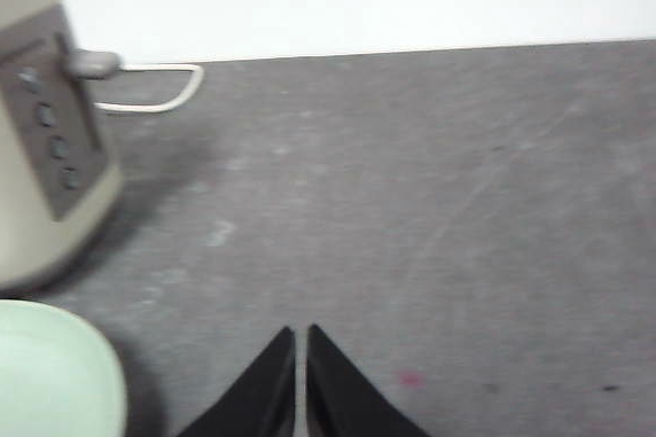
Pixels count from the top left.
Tell me how far the end effector's fingertips are from the toaster located at (1, 129). In cm, please. Number only.

22.8

On which side, left or right, of the fingers is the plate located at (14, 390)?

left

Would moving the gripper 20 cm in its pointing direction leave it still before the plate located at (14, 390)? (yes/no)

No

Before grasping, in my camera's picture, do I need to go up or down to point straight at the plate located at (14, 390)?

down

